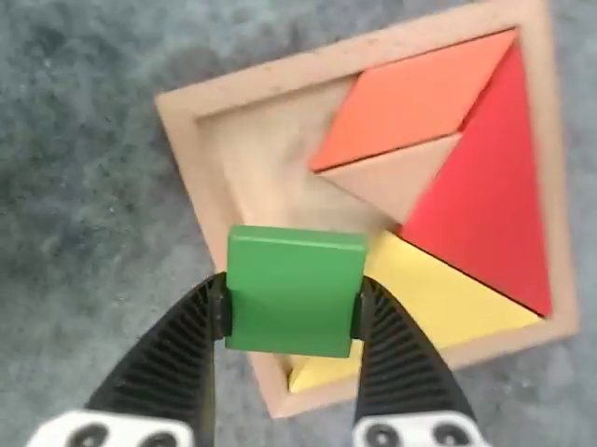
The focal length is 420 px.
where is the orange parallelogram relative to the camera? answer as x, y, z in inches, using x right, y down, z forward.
(1.4, -1.5, 5.2)
